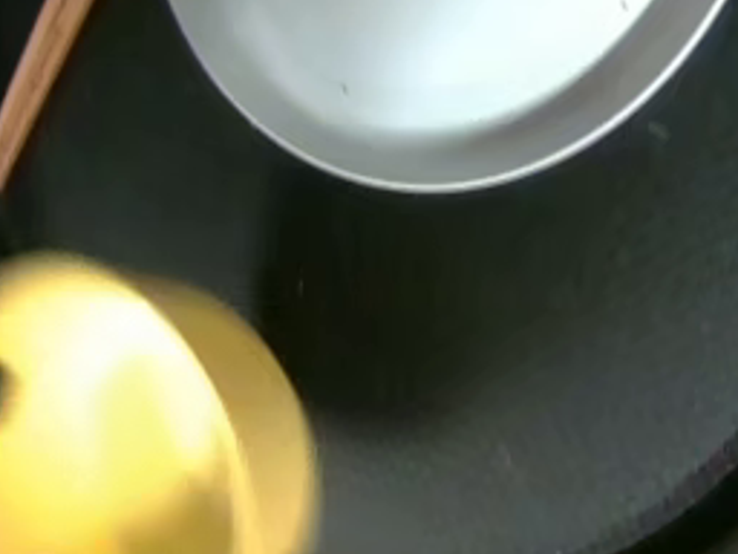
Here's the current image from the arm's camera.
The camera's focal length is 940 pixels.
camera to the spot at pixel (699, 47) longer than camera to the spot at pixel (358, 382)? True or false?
false
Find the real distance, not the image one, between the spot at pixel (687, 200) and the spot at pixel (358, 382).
12.4 cm
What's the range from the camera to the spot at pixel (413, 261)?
29.8 cm
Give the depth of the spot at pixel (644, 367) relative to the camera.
26.8 cm
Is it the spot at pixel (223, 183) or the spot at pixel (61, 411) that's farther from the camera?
the spot at pixel (223, 183)
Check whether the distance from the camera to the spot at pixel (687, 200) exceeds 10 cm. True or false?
true
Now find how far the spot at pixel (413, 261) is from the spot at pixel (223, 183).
7.6 cm
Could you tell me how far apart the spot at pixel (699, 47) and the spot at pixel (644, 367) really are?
9.1 cm
